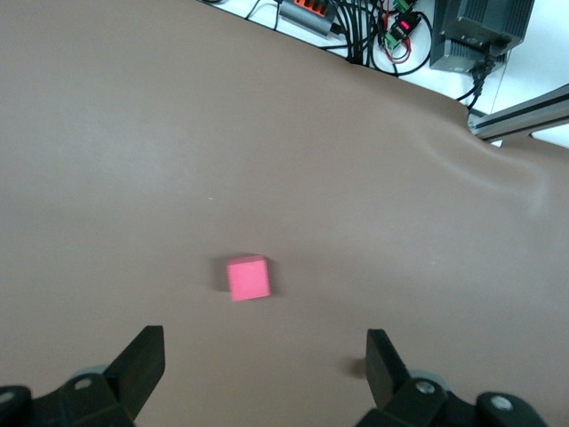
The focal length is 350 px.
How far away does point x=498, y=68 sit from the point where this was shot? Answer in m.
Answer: 0.660 m
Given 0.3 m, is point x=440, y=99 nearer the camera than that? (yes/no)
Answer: No
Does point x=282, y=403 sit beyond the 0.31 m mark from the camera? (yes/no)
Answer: Yes
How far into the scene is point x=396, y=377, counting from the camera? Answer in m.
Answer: 0.114 m
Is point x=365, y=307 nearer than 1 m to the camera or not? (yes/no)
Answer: Yes
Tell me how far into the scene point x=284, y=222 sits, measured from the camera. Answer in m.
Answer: 0.620 m
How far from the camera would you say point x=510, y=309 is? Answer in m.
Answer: 0.681 m
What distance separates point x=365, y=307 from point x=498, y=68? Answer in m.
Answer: 0.525 m
